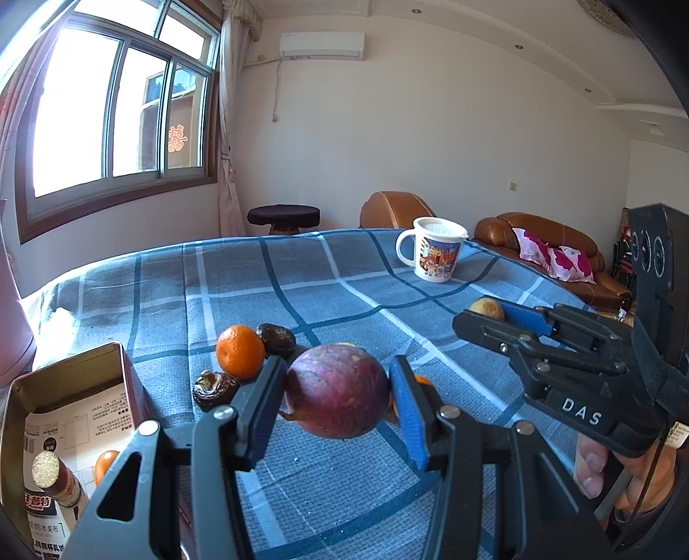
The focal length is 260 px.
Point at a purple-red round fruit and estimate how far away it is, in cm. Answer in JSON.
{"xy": [337, 391], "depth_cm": 10.2}
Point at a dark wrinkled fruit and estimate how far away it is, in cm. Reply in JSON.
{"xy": [277, 338], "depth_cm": 23.7}
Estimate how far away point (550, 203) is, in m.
2.19
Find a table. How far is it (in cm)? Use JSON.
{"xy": [302, 267], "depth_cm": 41.1}
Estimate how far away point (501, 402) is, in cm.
19.0
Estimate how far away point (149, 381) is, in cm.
19.3
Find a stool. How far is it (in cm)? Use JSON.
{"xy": [283, 217], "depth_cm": 193.2}
